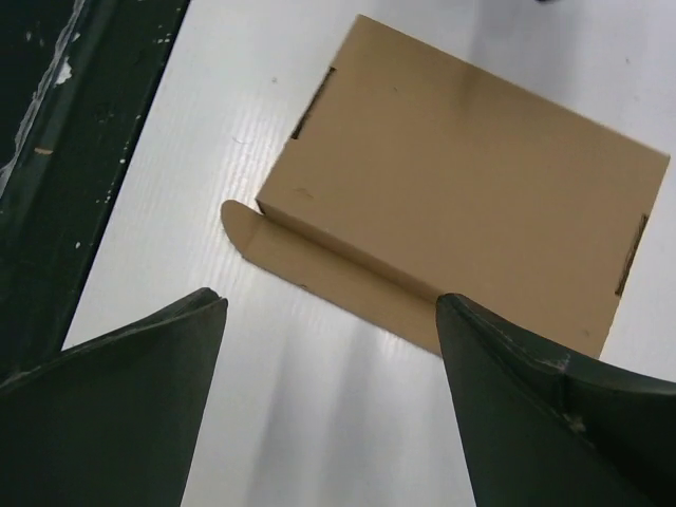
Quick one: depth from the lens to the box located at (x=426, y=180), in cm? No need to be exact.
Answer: Its depth is about 23 centimeters.
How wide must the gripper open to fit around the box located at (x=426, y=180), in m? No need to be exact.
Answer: 0.19 meters wide.
